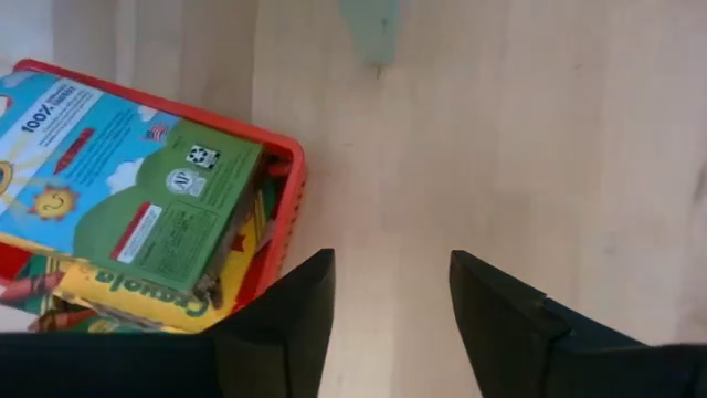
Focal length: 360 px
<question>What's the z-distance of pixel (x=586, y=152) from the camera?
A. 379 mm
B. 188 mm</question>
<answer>B</answer>
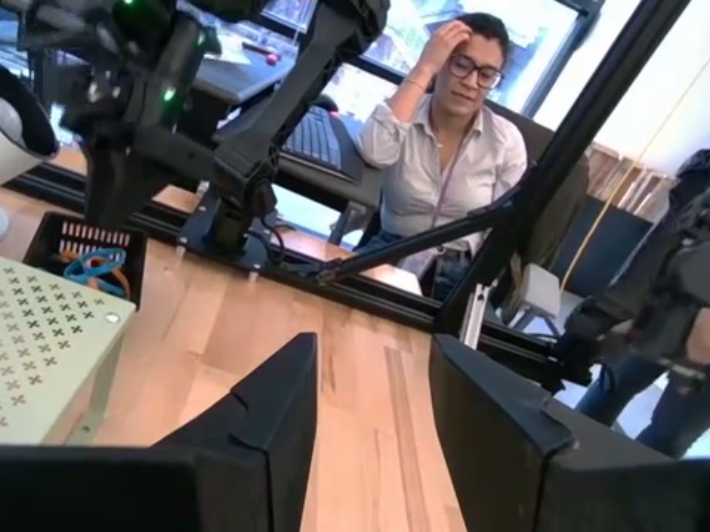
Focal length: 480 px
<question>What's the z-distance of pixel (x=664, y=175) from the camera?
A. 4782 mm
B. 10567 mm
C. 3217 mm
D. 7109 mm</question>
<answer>C</answer>
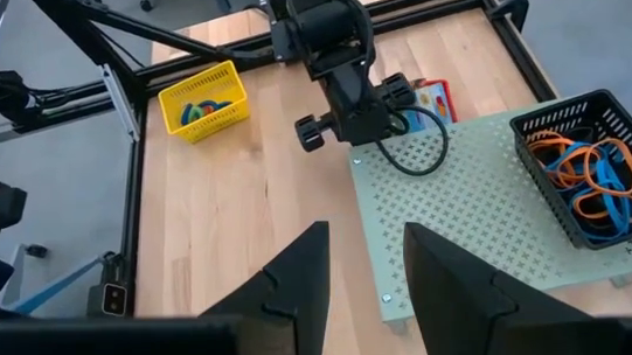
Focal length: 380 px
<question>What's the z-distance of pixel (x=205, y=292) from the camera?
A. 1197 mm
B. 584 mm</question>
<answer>B</answer>
